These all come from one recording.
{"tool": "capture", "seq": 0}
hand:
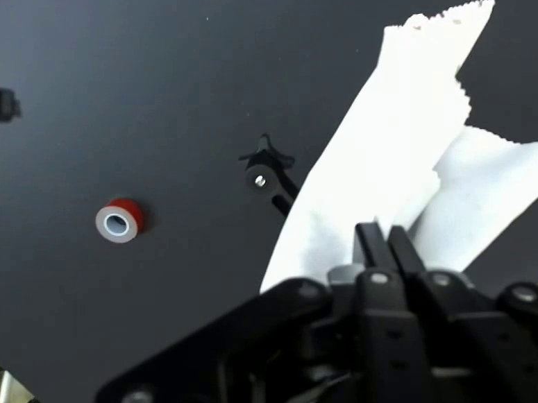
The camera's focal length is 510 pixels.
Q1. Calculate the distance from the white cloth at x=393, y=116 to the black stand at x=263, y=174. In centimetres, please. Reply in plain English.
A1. Between the white cloth at x=393, y=116 and the black stand at x=263, y=174, the distance is 43.7cm.

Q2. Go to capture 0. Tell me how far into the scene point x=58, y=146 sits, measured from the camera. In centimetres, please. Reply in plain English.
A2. In camera coordinates, point x=58, y=146 has a depth of 62.4cm.

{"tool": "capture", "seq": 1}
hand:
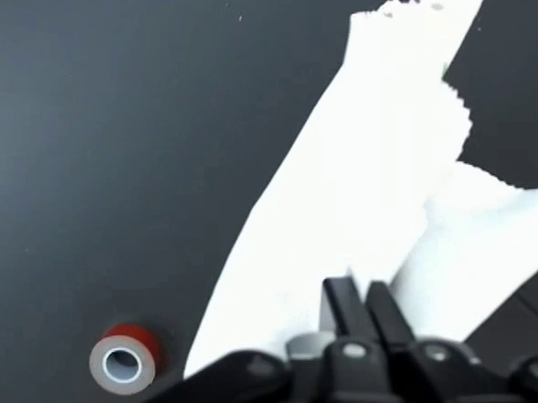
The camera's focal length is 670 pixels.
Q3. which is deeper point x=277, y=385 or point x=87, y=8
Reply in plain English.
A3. In terms of distance to the camera, between point x=277, y=385 and point x=87, y=8 the larger belongs to point x=87, y=8.

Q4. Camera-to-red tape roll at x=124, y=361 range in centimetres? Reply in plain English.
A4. The red tape roll at x=124, y=361 sits 52.6cm from the camera.

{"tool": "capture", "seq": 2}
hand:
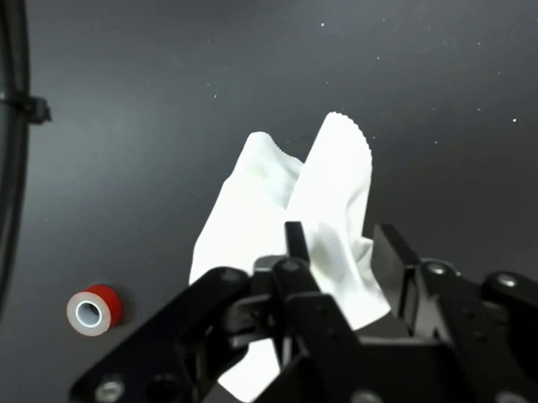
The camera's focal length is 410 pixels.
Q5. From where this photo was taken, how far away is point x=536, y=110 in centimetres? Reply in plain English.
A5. Along the camera's viewing axis, point x=536, y=110 is 37.0cm out.

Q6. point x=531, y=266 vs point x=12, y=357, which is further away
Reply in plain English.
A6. Of the pair point x=531, y=266 and point x=12, y=357, the one farther out is point x=12, y=357.

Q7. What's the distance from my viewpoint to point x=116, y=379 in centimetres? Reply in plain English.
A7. From the lens, point x=116, y=379 is about 8.1cm away.

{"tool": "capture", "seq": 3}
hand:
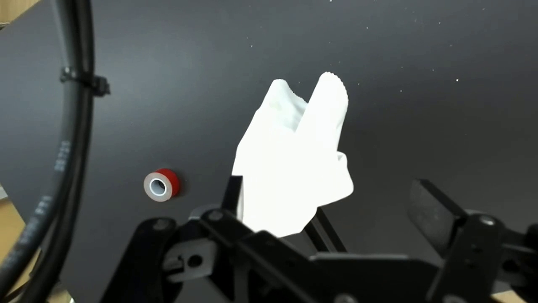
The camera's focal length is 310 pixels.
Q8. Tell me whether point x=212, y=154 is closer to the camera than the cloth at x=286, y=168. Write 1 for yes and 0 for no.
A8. 0

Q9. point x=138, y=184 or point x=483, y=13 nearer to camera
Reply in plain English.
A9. Between point x=483, y=13 and point x=138, y=184, the nearer to the camera turns out to be point x=483, y=13.

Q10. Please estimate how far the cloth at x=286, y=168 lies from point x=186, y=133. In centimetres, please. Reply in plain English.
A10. Measured point to point, the cloth at x=286, y=168 and point x=186, y=133 are 32.0cm apart.

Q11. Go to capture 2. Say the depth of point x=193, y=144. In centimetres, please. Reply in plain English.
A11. The camera depth at point x=193, y=144 is 42.1cm.

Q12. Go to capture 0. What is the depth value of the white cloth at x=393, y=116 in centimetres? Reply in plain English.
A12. The white cloth at x=393, y=116 lies at roughly 17.7cm from the camera.

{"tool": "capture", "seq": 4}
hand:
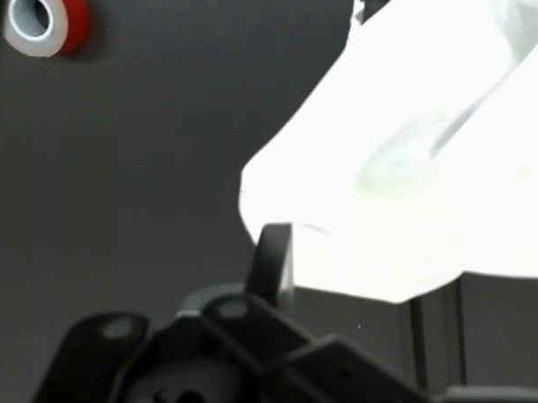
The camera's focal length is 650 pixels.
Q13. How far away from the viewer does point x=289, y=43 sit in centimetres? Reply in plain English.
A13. The image puts point x=289, y=43 at a depth of 41.3cm.

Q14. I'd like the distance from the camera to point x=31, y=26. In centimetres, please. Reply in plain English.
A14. As far as I can tell, point x=31, y=26 is 44.4cm from the camera.

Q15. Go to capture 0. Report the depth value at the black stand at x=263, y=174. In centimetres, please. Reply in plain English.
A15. The distance between the lens and the black stand at x=263, y=174 is 61.1cm.

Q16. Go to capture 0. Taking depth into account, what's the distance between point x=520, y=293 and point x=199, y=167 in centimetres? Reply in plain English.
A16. The distance from point x=520, y=293 to point x=199, y=167 is 52.1cm.

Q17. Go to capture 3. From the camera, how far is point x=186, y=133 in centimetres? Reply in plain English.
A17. The distance between the lens and point x=186, y=133 is 50.1cm.

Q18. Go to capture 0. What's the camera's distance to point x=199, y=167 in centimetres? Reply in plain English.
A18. Point x=199, y=167 has a depth from the camera of 61.6cm.

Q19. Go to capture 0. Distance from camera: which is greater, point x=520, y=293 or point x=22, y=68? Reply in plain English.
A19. Out of point x=520, y=293 and point x=22, y=68, the one further from the camera is point x=22, y=68.

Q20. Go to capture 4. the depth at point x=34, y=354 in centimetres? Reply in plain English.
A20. The z-distance from the camera to point x=34, y=354 is 59.6cm.

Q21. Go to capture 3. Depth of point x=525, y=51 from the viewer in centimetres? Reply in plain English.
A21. In camera coordinates, point x=525, y=51 has a depth of 38.1cm.

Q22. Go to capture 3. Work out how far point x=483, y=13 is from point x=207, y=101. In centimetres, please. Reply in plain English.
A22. Point x=207, y=101 lies at a distance from point x=483, y=13 of about 38.3cm.

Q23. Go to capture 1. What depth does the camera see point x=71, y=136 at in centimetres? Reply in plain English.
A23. Point x=71, y=136 sits 49.5cm from the camera.

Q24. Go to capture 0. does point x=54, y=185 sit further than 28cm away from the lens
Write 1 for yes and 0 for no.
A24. 1

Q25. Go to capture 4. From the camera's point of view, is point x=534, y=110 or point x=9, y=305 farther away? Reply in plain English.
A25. Of point x=9, y=305 and point x=534, y=110, the one farther from the camera is point x=9, y=305.

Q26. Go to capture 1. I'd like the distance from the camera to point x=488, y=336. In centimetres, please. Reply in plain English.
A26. The distance between the camera and point x=488, y=336 comes out to 52.4cm.

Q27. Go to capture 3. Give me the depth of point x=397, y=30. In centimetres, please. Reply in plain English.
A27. The depth of point x=397, y=30 is 40.1cm.

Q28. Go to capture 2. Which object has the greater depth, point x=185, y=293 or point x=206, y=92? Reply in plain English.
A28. Seen from the camera, of point x=185, y=293 and point x=206, y=92 the further one is point x=206, y=92.

